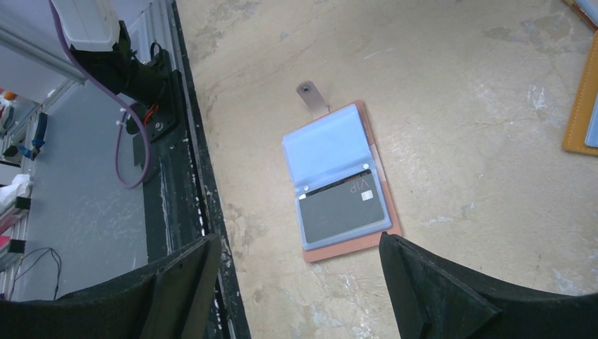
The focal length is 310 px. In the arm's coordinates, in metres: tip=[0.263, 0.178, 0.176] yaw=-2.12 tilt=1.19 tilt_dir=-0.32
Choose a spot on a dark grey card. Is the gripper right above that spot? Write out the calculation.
Dark grey card: pixel (341, 206)
Where the gripper would land: (390, 271)
Error right in the image ≈ -0.039 m
Error up in the image ≈ 0.064 m
Image right, in the arm's axes = (cos(yaw), sin(yaw)) = (cos(-2.12), sin(-2.12)) = (-0.522, -0.853)
Image up, in the arm's axes = (-sin(yaw), cos(yaw)) = (0.853, -0.522)
Move = error right × image right + error up × image up = -0.039 × (-0.522, -0.853) + 0.064 × (0.853, -0.522) = (0.075, 0.000) m
Target = tip + move = (0.263, 0.178) + (0.075, 0.000) = (0.338, 0.178) m
Distance to move = √(0.075² + 0.000²) = 0.075 m
Lined up (within 0.02 m)? 0.075 ≥ 0.02, so no
